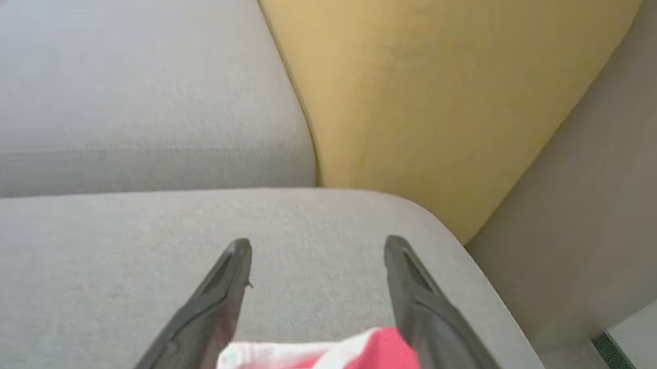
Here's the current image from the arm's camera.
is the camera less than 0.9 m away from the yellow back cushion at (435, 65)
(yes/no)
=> Yes
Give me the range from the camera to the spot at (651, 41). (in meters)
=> ~0.387 m
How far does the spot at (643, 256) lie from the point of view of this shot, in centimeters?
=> ~44.0 cm
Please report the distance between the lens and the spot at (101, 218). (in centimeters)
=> ~26.1 cm
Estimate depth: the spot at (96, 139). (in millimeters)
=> ~377 mm
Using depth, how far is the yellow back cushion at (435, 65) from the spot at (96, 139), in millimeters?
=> ~380 mm
